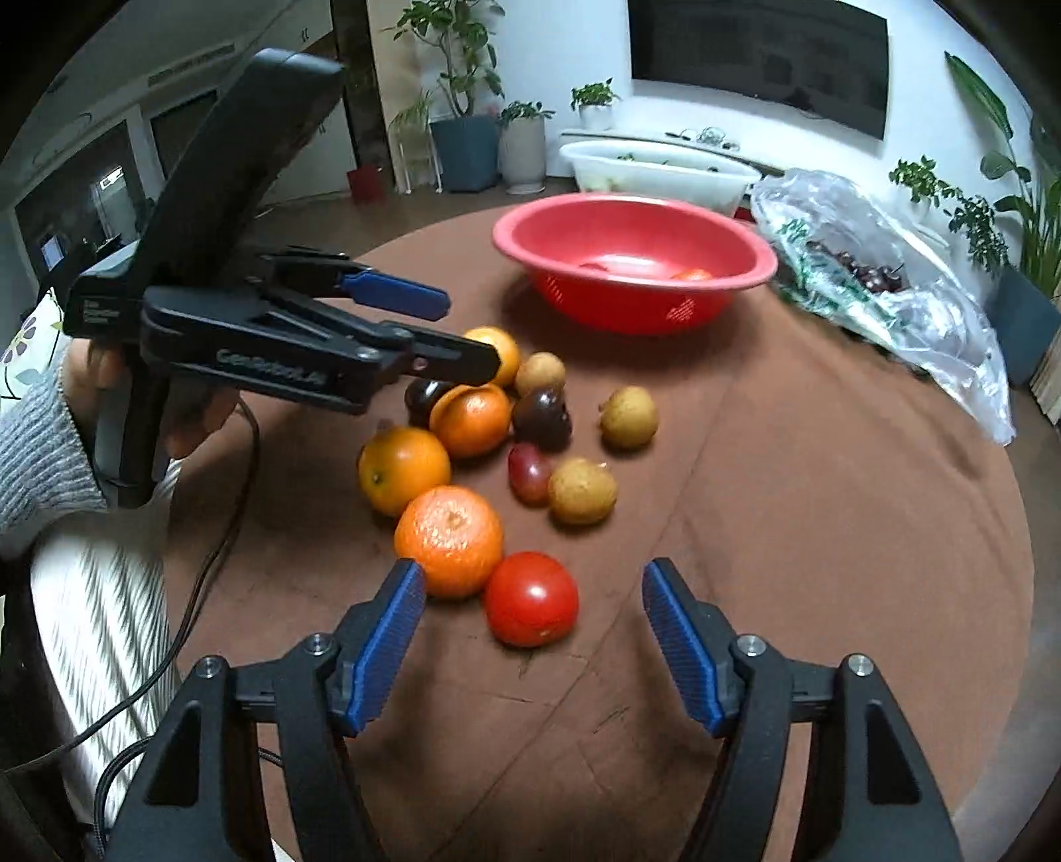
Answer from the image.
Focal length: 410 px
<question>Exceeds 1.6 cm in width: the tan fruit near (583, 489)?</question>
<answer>Yes</answer>
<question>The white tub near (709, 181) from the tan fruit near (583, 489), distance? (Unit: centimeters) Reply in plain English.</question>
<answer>approx 31 cm</answer>
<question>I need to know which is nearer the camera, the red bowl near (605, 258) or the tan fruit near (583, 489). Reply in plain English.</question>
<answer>The tan fruit.</answer>
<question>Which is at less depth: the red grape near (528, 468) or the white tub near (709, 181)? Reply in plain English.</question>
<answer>The nearer one is the red grape.</answer>
